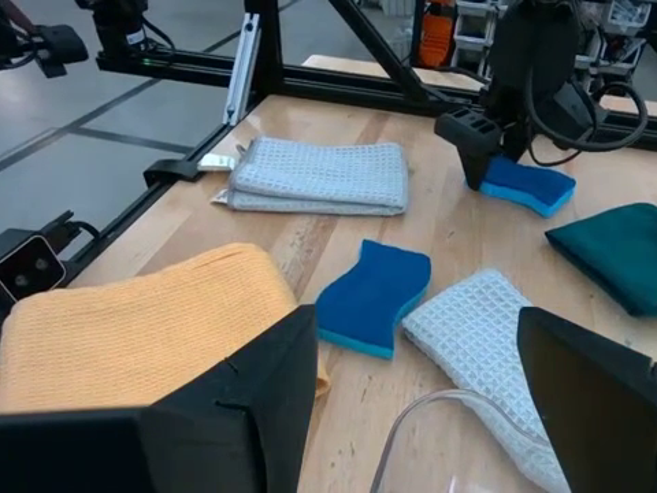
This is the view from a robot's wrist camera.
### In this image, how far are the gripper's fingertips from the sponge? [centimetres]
approx. 38.9 centimetres

